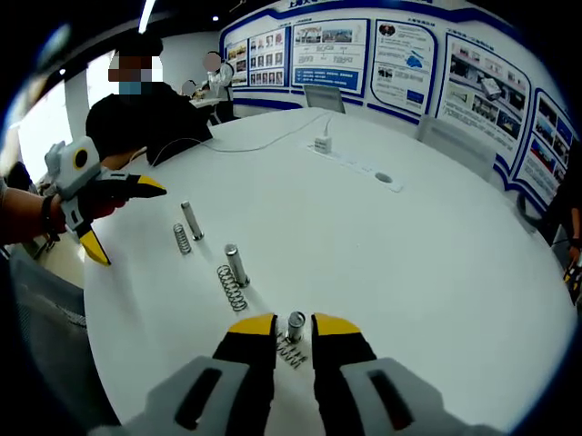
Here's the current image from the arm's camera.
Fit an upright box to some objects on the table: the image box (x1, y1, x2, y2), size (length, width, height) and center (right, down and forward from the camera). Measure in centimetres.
- silver metal pin: [286, 312, 306, 343], [1.1, 1.1, 5.8], [0.2, 8.9, 13.3] cm
- silver metal pin: [225, 244, 250, 288], [1.2, 1.0, 5.7], [-5.0, 5.0, 17.5] cm

